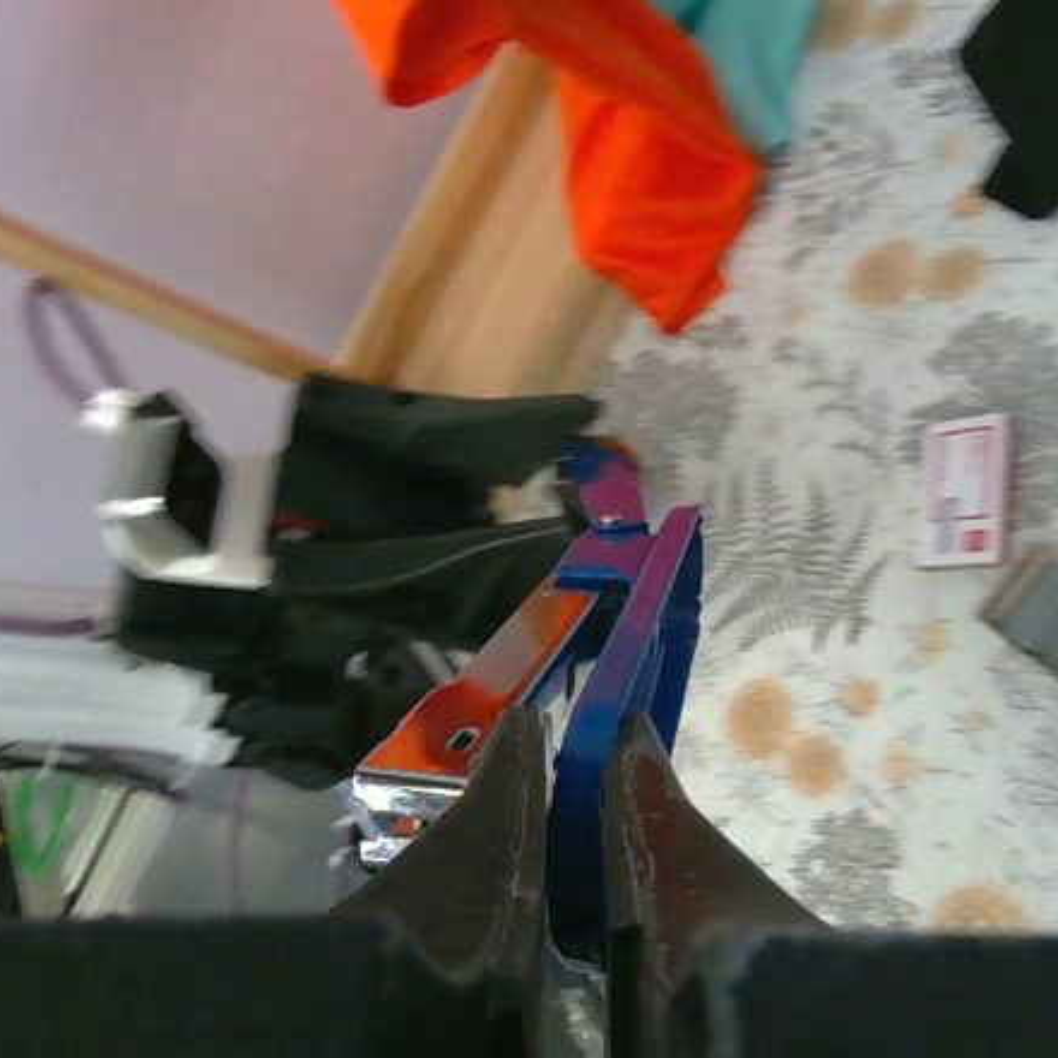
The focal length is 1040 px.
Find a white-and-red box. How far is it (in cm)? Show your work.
Location: (965, 450)
Endpoints: (960, 565), (966, 418)
Size in the image = √((966 − 960)² + (565 − 418)²) = 147 px
Actual size ≈ 6.8 cm
Depth = focal length × actual size ÷ size in the image = 1040 × 6.8 ÷ 147 = 48.1 cm
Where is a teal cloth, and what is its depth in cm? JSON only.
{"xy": [753, 49], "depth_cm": 59.7}
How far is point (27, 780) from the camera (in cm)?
121.5
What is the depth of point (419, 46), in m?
0.438
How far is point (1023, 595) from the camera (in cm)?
43.7
